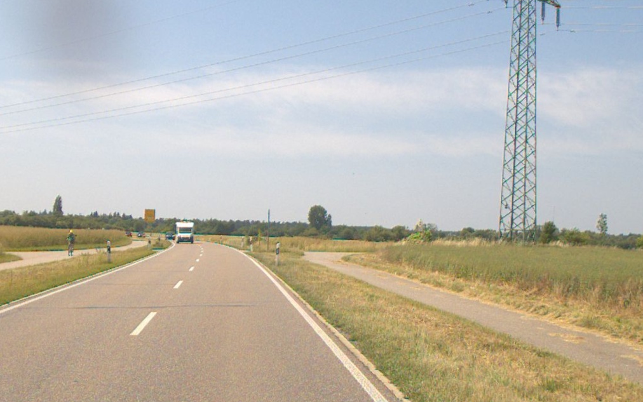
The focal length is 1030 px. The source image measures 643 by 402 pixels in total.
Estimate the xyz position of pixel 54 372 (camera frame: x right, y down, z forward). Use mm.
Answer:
(-2840, 1743, 10759)

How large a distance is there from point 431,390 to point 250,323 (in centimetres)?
729

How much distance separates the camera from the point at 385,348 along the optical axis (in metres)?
12.9

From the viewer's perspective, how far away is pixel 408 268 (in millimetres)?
44991

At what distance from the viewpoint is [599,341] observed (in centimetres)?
1789

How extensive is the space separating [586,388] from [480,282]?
2558cm

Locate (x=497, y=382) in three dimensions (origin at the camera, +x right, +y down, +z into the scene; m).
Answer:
(1.68, 1.66, 9.92)

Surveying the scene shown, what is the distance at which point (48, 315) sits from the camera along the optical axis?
1784 cm

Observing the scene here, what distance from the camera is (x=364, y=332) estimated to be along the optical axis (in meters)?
14.9

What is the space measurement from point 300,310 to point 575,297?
10.3 m

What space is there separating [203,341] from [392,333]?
2657 millimetres

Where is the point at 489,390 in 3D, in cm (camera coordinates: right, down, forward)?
(148, 160, 914)

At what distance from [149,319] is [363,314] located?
3697 mm

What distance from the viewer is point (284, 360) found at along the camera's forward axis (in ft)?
39.4

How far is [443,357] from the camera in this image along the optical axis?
38.4ft

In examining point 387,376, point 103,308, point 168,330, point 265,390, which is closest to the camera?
point 265,390

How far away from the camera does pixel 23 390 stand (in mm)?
9568

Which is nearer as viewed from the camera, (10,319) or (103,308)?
(10,319)

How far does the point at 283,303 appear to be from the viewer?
2091 cm

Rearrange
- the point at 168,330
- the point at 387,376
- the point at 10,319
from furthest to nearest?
1. the point at 10,319
2. the point at 168,330
3. the point at 387,376

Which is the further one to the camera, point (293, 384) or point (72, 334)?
point (72, 334)

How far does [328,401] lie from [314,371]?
1.92m

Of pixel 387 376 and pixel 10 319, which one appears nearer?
pixel 387 376
